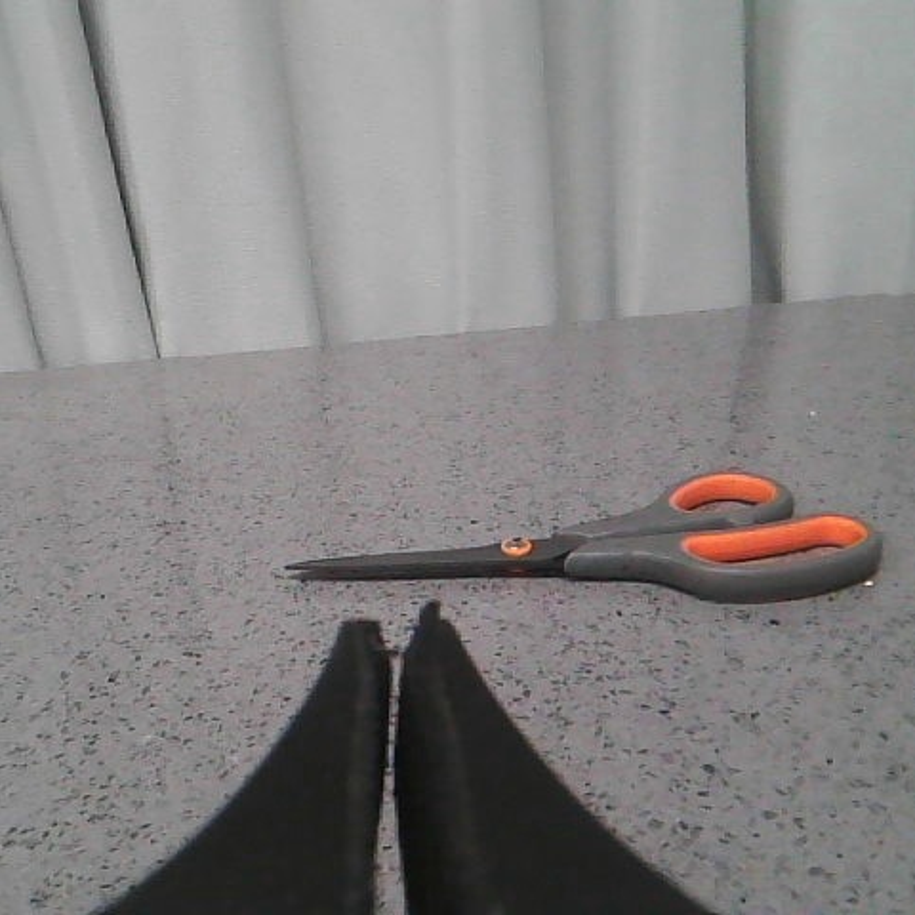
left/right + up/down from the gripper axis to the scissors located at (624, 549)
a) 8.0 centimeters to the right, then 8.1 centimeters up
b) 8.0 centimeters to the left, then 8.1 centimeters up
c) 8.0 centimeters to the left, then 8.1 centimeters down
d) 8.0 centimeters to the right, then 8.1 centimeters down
d
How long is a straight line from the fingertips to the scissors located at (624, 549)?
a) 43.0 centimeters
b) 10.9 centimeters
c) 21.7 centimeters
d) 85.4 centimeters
c
